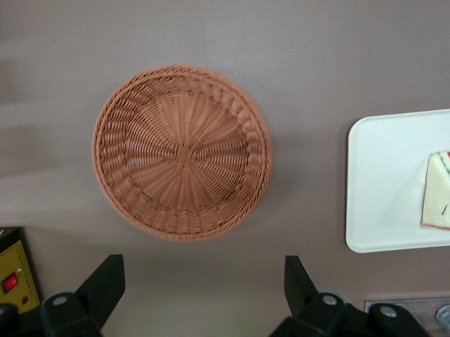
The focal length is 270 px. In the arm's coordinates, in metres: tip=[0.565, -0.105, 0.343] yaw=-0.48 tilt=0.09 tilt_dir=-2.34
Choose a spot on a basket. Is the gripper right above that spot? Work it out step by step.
Basket: pixel (181, 150)
Going straight down, the gripper lands at: (223, 155)
Gap right in the picture ≈ -0.073 m
Gap up in the picture ≈ 0.010 m
Picture right, in the arm's axes = (cos(yaw), sin(yaw)) = (cos(-0.48), sin(-0.48)) = (0.887, -0.462)
Picture up, in the arm's axes = (-sin(yaw), cos(yaw)) = (0.462, 0.887)
Move = gap right × picture right + gap up × picture up = -0.073 × (0.887, -0.462) + 0.010 × (0.462, 0.887) = (-0.060, 0.043) m
Goal = tip + move = (0.565, -0.105) + (-0.060, 0.043) = (0.505, -0.062) m
Length of the move = √((-0.060)² + 0.043²) = 0.074 m
Lined up (within 0.02 m)? 0.074 ≥ 0.02, so no
